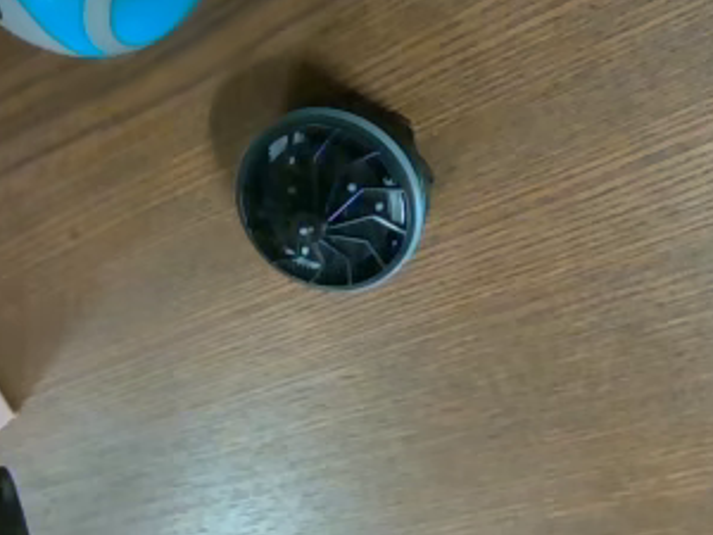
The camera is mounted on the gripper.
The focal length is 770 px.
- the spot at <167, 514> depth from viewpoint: 31.7 cm
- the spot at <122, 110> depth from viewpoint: 23.5 cm
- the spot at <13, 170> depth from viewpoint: 25.7 cm
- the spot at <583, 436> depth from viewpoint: 24.4 cm
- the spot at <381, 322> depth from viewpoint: 24.5 cm
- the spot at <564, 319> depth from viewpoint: 22.7 cm
